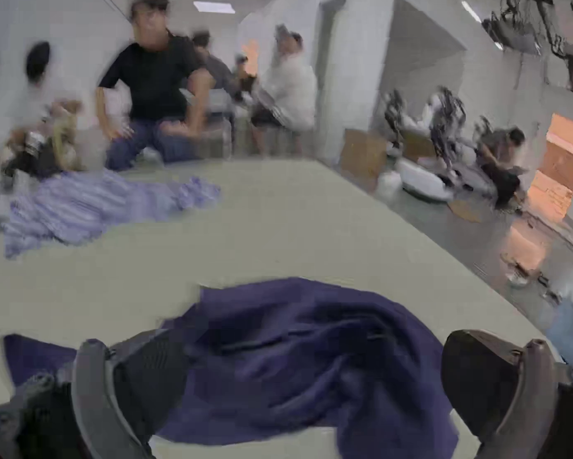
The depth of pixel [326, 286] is 25 centimeters.
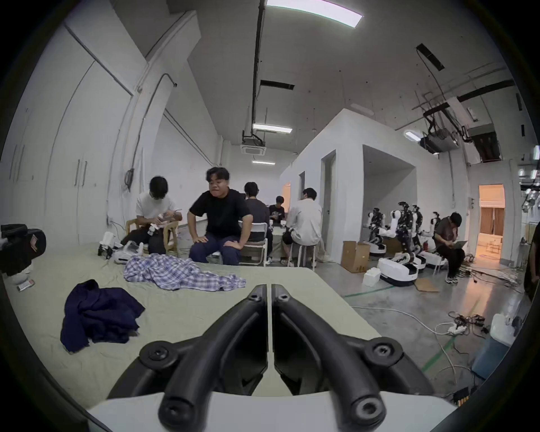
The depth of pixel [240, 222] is 155 centimeters.
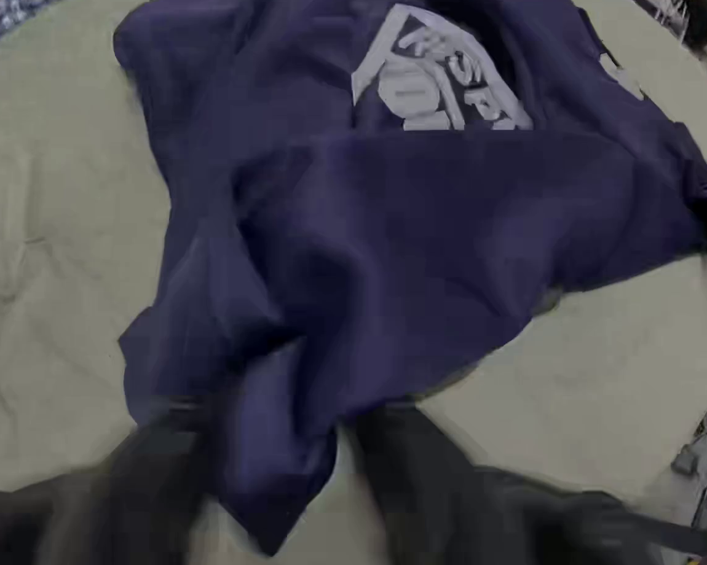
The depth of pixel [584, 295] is 16 centimeters.
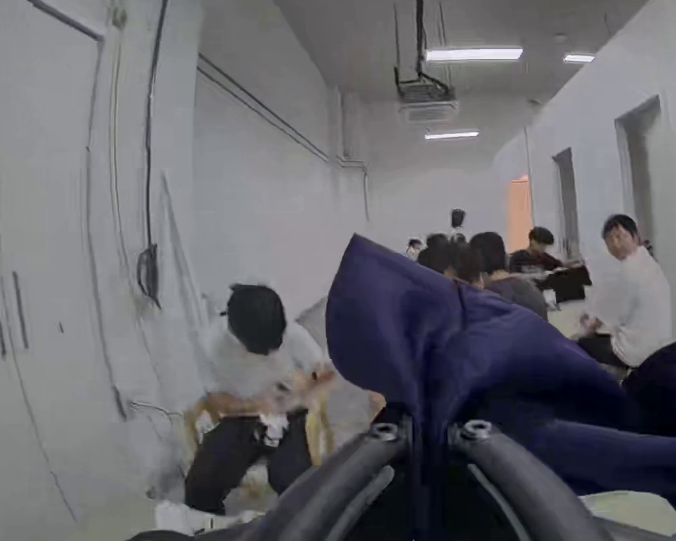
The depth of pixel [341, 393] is 318 centimeters.
